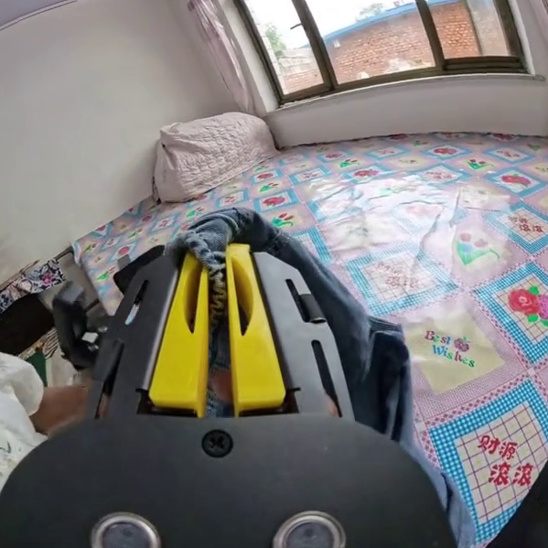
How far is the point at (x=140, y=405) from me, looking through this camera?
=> 5.5 centimetres
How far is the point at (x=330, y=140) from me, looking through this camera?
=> 184.0 centimetres
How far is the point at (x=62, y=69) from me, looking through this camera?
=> 114.3 centimetres
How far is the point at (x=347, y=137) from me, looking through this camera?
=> 175.2 centimetres
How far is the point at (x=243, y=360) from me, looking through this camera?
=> 7.1 centimetres
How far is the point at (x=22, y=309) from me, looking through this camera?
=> 137.1 centimetres
